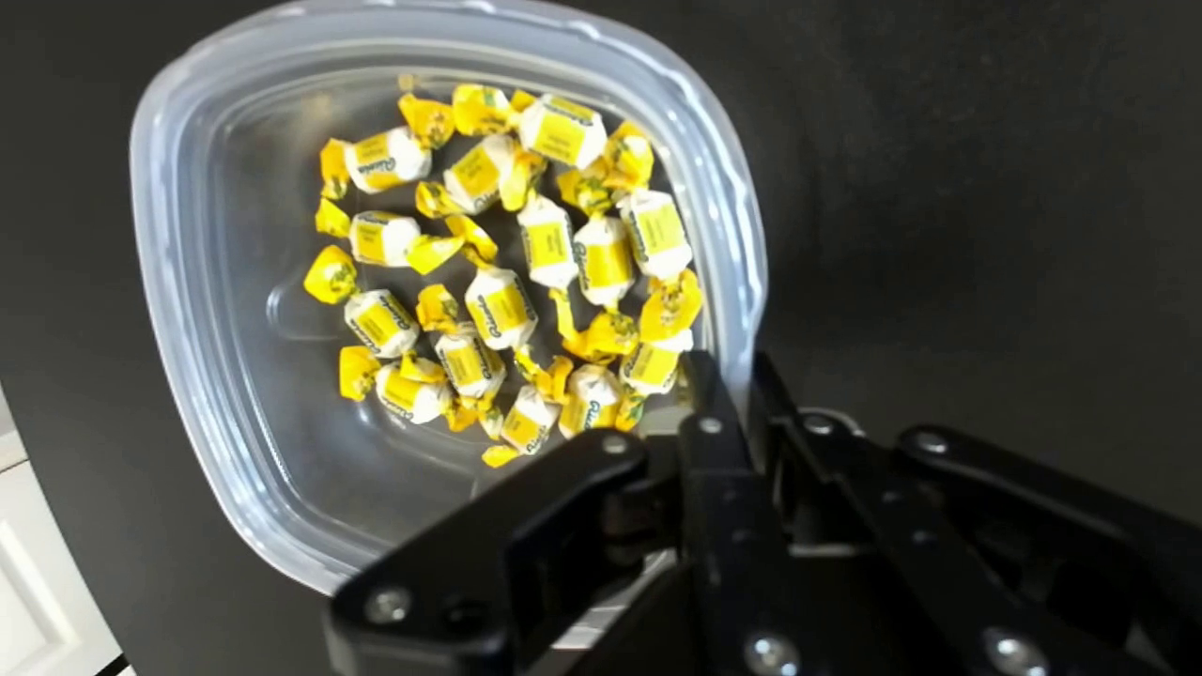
What's your best estimate of how long the yellow-and-white candy at x=500, y=308 is? (Use "N/A" if it's out of view.)
Answer:
about 2.5 centimeters
